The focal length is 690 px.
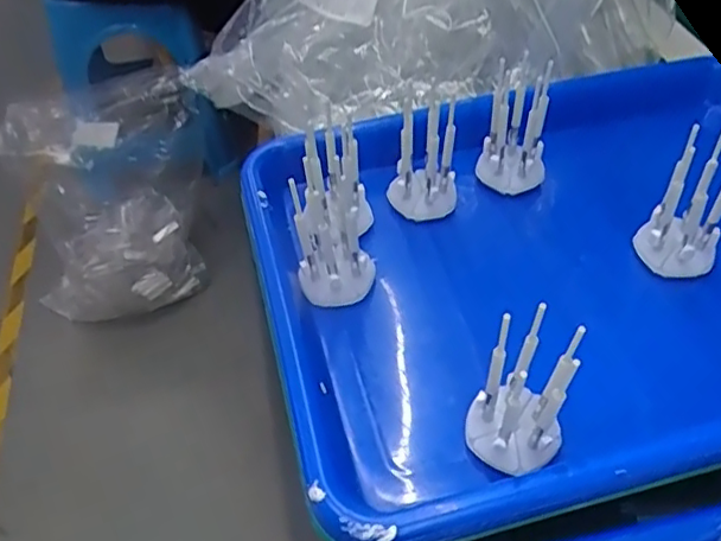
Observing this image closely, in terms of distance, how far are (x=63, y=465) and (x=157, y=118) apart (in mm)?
615

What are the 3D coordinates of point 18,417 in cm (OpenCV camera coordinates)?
(-63.7, 27.3, 128.0)

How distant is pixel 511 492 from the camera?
0.260 m

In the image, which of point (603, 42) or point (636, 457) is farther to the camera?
point (603, 42)

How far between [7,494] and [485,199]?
1036 mm

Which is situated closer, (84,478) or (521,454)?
(521,454)

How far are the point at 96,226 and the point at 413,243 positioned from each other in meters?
1.070

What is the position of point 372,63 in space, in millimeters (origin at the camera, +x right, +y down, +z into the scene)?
(8, -131, 436)

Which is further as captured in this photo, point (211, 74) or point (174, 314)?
point (174, 314)

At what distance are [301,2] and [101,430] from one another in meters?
0.983

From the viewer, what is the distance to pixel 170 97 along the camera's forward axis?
46.60 inches

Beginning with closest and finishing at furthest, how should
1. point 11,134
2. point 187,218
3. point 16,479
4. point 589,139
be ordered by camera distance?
point 589,139
point 16,479
point 11,134
point 187,218

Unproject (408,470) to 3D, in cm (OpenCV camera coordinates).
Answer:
(2.1, 8.7, 30.0)

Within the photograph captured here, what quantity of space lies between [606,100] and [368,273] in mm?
212

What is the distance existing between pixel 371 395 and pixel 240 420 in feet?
2.831

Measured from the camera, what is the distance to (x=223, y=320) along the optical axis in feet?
4.479

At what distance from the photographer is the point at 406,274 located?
37.0 centimetres

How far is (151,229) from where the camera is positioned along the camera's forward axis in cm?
130.9

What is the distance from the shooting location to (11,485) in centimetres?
111.3

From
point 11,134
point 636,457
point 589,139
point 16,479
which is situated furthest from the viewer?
point 11,134

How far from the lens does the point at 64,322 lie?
1.353m

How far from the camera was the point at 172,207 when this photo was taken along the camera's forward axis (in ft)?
4.331

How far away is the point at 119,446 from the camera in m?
1.175
